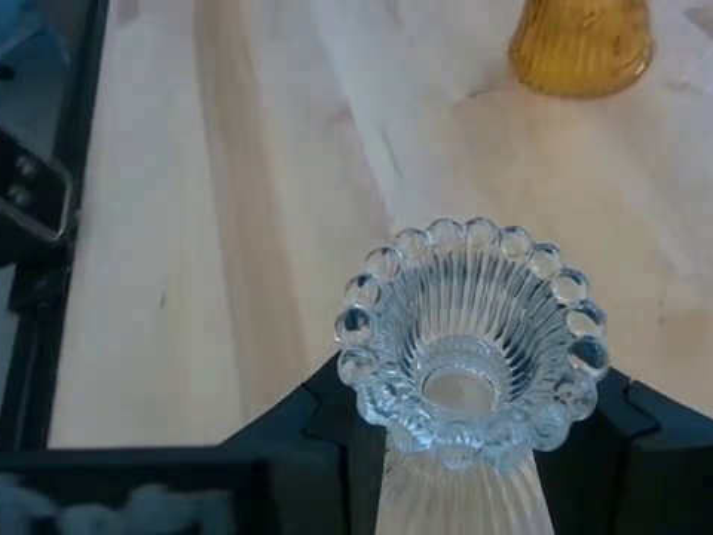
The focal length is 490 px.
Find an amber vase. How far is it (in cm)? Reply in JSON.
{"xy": [581, 45], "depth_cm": 21.3}
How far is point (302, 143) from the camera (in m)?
0.236
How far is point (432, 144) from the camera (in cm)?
22.2
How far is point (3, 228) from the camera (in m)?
0.188
